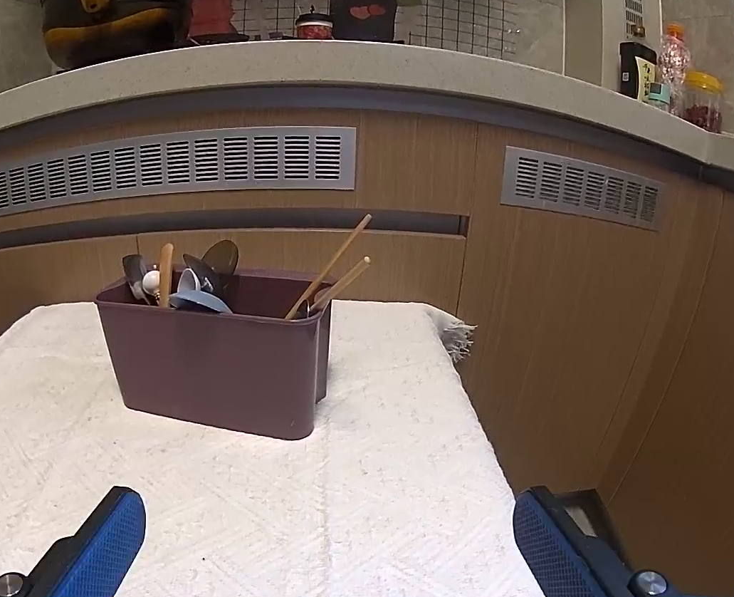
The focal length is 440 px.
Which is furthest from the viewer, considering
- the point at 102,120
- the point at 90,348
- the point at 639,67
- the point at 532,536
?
the point at 639,67

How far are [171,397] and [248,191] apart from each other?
29.7 centimetres

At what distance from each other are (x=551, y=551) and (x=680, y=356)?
74.0cm

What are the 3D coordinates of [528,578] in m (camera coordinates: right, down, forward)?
(0.104, 0.166, 0.215)

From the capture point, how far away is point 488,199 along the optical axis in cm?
55.9

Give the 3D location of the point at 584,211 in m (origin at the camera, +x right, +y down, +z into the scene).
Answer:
(0.313, -0.134, 0.572)

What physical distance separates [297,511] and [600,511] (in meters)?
0.832

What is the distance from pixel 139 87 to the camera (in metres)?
0.438

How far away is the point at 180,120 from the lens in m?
0.483

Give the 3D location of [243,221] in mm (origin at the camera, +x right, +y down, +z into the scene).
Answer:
(-157, -103, 548)

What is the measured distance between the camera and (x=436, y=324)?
1.910 ft

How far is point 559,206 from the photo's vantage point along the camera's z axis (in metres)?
0.568

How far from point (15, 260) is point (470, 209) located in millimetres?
672

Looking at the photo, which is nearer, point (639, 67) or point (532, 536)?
point (532, 536)

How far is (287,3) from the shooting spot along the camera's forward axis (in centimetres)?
89.9

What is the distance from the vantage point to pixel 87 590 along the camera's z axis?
0.061m

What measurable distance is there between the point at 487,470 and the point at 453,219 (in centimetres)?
35.5

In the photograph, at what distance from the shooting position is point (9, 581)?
5.0 centimetres

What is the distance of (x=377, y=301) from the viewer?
597 mm

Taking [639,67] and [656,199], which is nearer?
[656,199]

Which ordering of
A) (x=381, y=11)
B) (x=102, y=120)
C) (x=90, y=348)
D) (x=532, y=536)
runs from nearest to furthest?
(x=532, y=536)
(x=90, y=348)
(x=102, y=120)
(x=381, y=11)

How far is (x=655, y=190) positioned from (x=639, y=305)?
19.3cm

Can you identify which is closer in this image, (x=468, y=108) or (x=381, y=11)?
(x=468, y=108)
